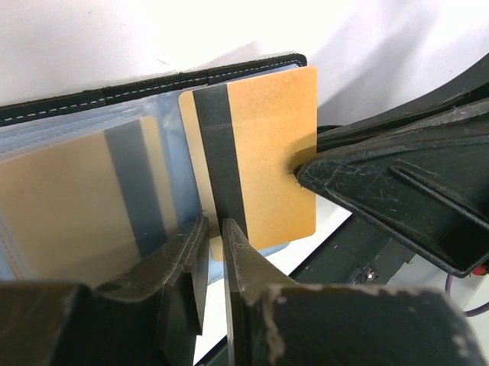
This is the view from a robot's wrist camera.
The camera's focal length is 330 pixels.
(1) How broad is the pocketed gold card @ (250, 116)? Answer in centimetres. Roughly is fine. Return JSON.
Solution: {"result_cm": 5}
